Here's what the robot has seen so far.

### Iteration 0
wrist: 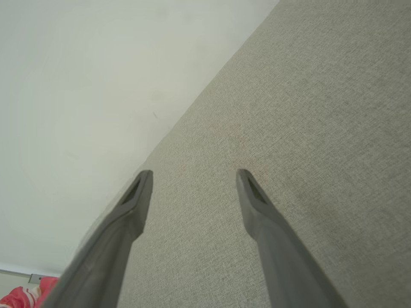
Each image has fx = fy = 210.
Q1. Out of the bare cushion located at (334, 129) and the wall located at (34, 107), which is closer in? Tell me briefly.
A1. The bare cushion is closer to the camera.

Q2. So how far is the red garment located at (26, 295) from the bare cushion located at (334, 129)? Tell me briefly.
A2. Roughly 24.9 in in a straight line.

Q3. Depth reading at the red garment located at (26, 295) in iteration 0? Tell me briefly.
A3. Around 16.5 in.


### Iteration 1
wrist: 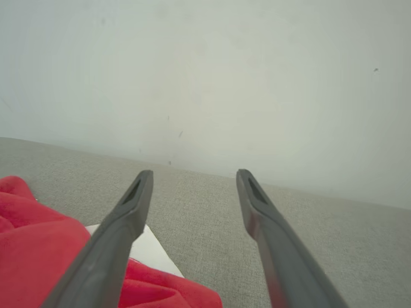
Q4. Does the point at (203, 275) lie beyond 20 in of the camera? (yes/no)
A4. No.

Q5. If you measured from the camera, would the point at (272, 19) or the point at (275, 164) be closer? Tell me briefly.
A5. Should be the point at (272, 19).

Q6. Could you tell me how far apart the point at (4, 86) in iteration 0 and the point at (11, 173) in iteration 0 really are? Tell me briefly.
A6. Close to 11.6 in.

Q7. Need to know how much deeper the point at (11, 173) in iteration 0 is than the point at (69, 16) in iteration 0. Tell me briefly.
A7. Around 7.9 in deeper.

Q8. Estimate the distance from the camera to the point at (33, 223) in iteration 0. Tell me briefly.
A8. Roughly 30.5 in from the viewpoint.

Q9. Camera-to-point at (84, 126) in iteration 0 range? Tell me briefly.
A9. Maybe 22.7 in.

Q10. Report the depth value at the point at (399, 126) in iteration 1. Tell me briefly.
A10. The point at (399, 126) in iteration 1 sits about 16.5 in away.

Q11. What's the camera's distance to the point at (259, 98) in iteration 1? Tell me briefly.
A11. 17.8 in from the camera.

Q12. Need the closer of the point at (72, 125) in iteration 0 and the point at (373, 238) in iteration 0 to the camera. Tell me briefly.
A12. The nearer one is the point at (373, 238) in iteration 0.

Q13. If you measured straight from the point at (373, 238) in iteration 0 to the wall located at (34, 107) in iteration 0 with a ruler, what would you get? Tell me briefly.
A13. Estimated: 27.2 in.

